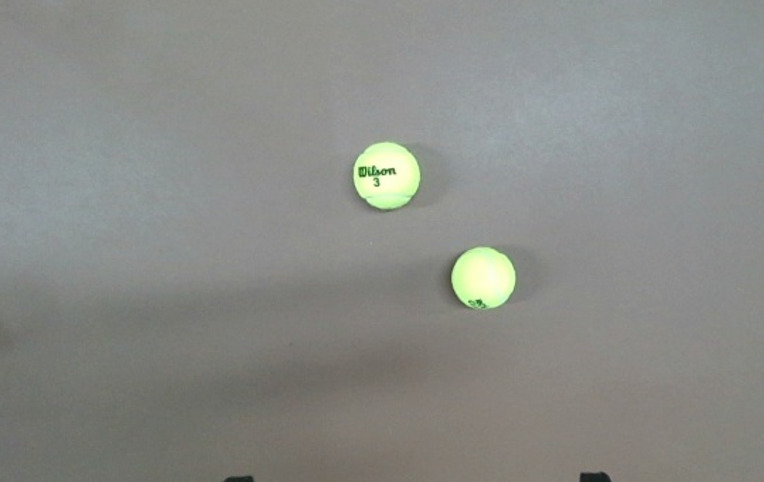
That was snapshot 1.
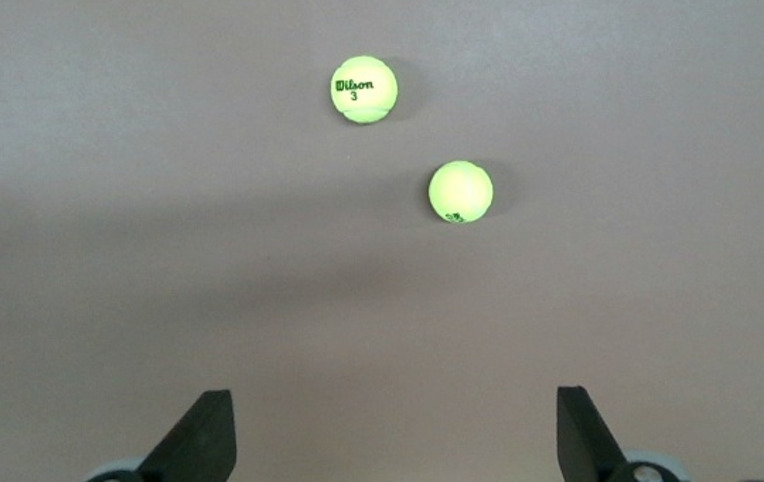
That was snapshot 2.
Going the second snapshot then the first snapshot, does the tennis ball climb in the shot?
no

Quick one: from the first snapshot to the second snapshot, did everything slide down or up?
up

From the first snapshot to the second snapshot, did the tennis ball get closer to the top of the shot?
yes

